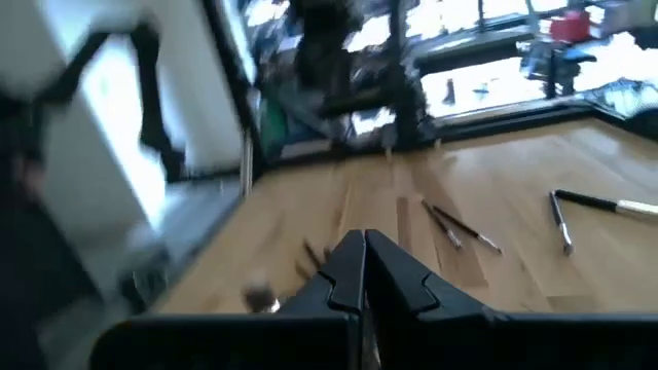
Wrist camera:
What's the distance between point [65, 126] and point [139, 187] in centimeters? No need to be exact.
69 centimetres

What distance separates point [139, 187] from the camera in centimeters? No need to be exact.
287 centimetres

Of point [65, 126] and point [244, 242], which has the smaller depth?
point [244, 242]

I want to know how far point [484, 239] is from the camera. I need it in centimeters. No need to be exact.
40 centimetres

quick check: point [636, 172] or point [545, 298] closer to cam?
point [545, 298]

